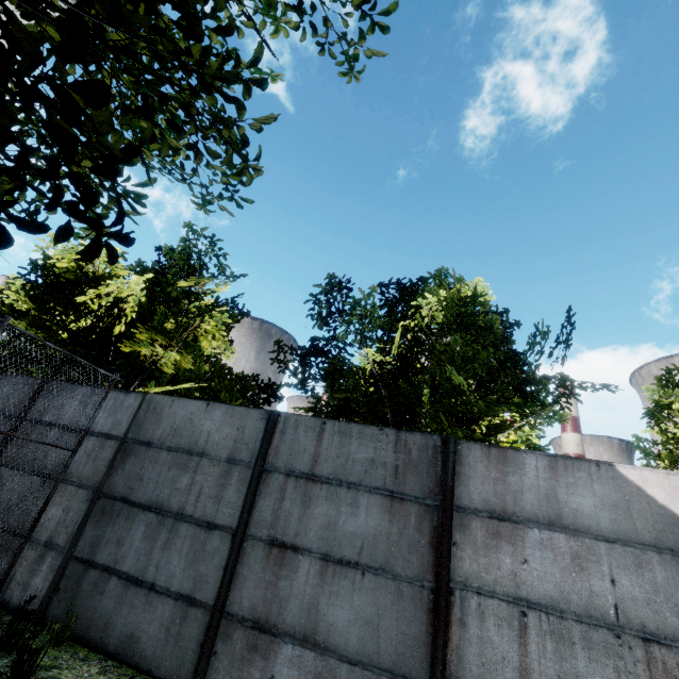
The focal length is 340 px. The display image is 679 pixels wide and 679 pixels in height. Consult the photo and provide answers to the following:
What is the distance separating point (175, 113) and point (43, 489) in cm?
711

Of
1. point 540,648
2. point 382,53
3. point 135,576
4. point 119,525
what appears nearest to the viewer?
point 382,53

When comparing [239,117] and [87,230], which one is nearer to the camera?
[239,117]

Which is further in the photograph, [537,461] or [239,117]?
[537,461]

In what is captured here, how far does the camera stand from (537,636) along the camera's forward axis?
3.91 metres

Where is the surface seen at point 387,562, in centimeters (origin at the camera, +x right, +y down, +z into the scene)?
(64, 296, 451)

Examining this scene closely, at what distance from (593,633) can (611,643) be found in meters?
0.17

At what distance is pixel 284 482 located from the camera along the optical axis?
17.4 ft

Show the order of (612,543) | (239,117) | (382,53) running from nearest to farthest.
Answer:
(239,117) → (382,53) → (612,543)

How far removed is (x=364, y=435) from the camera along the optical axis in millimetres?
5349

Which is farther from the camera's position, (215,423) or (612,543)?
(215,423)

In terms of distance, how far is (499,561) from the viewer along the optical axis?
4327mm

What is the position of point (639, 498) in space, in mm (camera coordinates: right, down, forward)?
(3822, 2037, 4340)

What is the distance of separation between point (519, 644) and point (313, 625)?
246cm

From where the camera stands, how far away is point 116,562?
531 cm

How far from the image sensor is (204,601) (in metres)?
4.79

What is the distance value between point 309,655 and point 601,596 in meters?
3.58

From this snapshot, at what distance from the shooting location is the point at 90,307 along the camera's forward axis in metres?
8.67

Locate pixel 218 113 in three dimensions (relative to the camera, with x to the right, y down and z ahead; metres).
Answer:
(-0.99, -1.85, 2.79)

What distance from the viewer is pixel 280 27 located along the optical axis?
304 centimetres

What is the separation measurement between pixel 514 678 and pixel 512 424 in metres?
5.44

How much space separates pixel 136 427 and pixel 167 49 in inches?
238

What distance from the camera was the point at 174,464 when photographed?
586 centimetres
